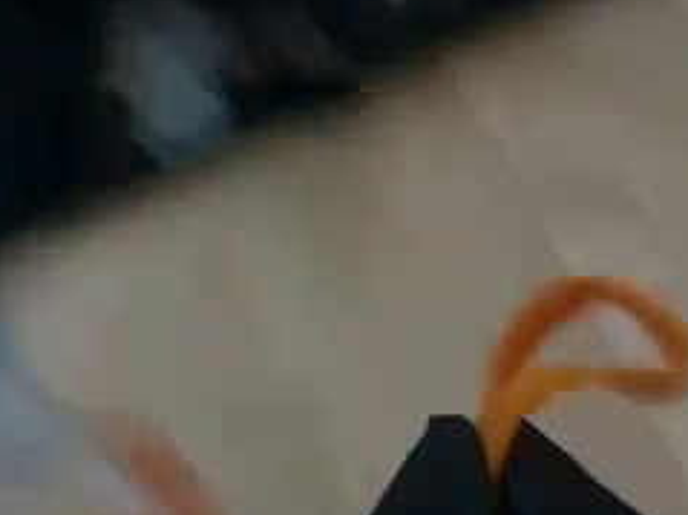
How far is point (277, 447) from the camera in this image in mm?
418

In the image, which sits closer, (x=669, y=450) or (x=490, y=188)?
(x=669, y=450)

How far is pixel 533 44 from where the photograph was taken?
0.544 metres

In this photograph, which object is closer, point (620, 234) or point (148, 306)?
point (620, 234)

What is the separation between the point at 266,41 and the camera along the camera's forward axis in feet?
0.717

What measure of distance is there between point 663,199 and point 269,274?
0.205 metres

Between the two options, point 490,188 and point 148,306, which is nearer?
point 490,188

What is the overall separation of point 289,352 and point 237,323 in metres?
0.041

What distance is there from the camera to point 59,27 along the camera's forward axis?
0.206 meters

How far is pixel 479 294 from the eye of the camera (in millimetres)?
431

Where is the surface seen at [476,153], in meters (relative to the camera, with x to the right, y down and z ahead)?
(0.072, -0.055, 0.498)

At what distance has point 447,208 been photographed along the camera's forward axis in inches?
18.88

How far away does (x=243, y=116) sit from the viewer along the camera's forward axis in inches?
23.27

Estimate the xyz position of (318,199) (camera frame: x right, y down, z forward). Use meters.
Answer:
(-0.013, -0.032, 0.525)

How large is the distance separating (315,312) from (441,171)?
0.345 feet

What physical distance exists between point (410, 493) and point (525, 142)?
42.4 centimetres

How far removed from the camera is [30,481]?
18.37 inches
